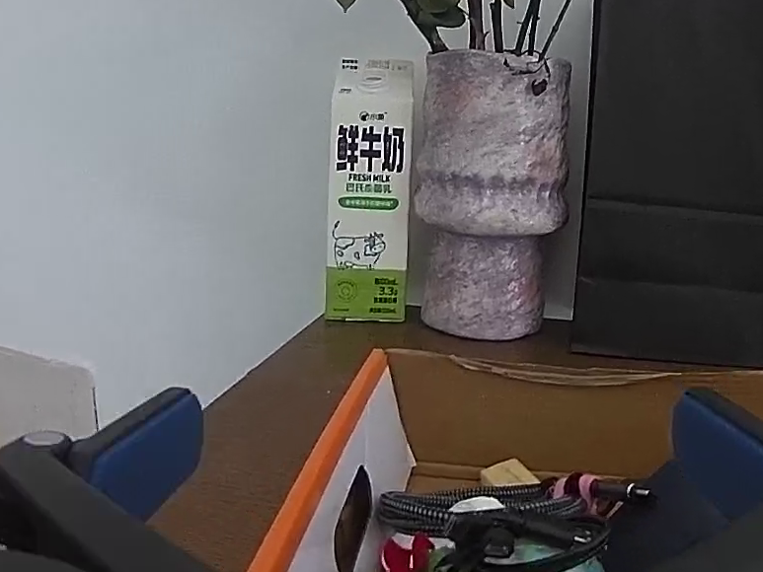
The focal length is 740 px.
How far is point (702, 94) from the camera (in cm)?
56.5
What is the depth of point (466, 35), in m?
0.621
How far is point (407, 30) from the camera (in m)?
0.712
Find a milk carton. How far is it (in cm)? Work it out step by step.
Pixel: (368, 193)
Edge pixels: (364, 321), (374, 59)
Size in pixels = √((374 − 364)² + (321 − 59)²) = 262 px
Real size ≈ 23.2 cm
Distance from the camera = focal length × real size ÷ size in pixels = 740 × 23.2 ÷ 262 = 65.5 cm
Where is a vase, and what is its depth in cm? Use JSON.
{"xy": [494, 193], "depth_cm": 59.2}
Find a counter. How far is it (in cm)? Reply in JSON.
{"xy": [267, 430], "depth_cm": 42.8}
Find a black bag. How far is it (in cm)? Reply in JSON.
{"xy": [731, 164], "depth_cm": 56.3}
